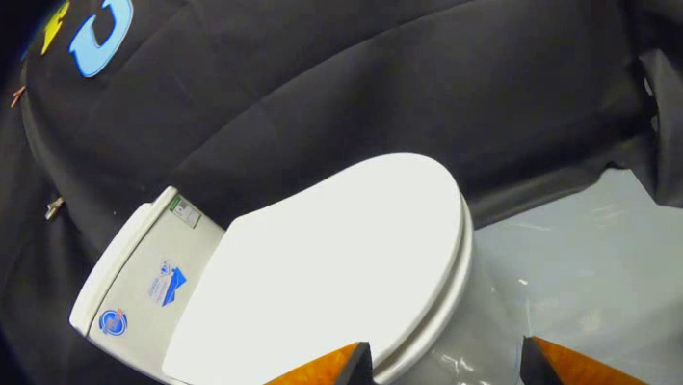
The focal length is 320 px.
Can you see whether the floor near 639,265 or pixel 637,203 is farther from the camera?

Pixel 637,203

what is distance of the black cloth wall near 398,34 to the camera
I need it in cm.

Roughly 56.9 cm

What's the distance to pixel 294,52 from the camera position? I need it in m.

Roughly 0.613 m

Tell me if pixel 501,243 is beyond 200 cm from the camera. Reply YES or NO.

NO

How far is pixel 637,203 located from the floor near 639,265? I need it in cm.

Roughly 20.9 cm

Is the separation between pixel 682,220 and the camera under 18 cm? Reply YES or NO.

NO

